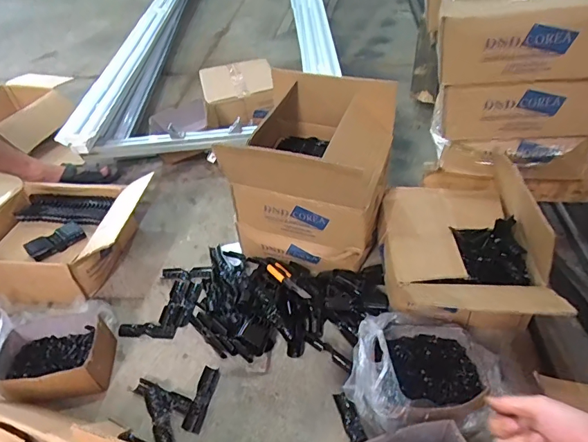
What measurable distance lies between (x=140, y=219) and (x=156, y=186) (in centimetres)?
13.8

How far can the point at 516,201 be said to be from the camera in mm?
930

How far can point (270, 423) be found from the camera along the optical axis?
822 millimetres

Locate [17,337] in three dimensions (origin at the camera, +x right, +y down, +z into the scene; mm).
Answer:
(-590, 249, 940)

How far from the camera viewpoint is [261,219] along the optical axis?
99.6 centimetres

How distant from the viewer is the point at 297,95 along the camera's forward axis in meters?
1.049

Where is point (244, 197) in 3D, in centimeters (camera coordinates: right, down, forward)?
(-10.9, -5.2, 96.6)

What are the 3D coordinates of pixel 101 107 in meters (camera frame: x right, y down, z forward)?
(-0.625, -0.369, 1.428)

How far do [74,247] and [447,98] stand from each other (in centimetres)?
94.6

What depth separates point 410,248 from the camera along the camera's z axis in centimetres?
94.8

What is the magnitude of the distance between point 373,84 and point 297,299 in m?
0.502

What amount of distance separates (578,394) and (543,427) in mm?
402

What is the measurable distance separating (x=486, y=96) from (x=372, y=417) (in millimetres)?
657

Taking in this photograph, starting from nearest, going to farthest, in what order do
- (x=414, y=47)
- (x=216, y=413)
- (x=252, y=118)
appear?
(x=216, y=413) → (x=252, y=118) → (x=414, y=47)

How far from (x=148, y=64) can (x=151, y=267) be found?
1.064m

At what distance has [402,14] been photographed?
2.186 meters

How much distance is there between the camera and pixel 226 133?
51.55 inches

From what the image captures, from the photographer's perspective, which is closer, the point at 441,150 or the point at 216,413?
the point at 216,413

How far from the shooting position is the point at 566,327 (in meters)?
0.891

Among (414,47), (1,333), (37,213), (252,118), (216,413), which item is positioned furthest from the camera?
(414,47)

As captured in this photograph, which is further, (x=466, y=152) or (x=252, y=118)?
(x=252, y=118)

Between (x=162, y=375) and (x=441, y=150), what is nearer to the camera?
(x=162, y=375)

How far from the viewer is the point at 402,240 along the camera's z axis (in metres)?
0.967
